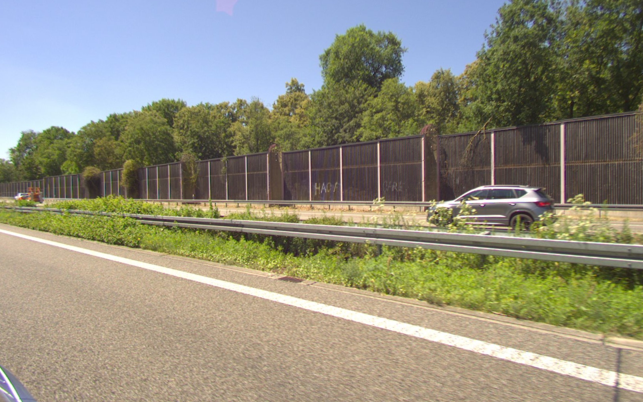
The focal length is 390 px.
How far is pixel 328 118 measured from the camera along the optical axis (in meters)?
45.8

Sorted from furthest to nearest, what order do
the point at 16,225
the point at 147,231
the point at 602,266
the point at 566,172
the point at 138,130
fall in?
the point at 138,130 > the point at 566,172 > the point at 16,225 > the point at 147,231 > the point at 602,266

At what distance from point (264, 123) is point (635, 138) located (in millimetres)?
40776

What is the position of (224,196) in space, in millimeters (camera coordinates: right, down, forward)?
(-11086, -512, 43842)

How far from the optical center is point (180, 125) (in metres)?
78.8

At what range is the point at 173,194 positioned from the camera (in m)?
49.8

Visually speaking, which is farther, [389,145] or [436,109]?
[436,109]

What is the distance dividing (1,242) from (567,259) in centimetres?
1554

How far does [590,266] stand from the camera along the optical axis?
5.60 meters

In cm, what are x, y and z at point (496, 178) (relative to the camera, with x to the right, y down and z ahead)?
(1136, -145, 2534)

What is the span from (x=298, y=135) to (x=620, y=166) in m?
29.3

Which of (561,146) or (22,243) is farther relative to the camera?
(561,146)

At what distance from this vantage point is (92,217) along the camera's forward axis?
14.8 m

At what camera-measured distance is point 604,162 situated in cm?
2106

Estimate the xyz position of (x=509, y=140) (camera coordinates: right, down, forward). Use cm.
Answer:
(1193, -373, 2461)

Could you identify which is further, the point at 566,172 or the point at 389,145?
the point at 389,145

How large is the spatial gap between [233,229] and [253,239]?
67 cm

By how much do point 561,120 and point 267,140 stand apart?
28.4 m

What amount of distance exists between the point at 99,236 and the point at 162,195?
4280 centimetres

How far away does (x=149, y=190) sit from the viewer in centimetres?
5594

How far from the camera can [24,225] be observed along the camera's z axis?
18286 mm

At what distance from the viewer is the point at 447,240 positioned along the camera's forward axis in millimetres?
6714

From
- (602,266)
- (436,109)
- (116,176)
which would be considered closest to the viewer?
(602,266)
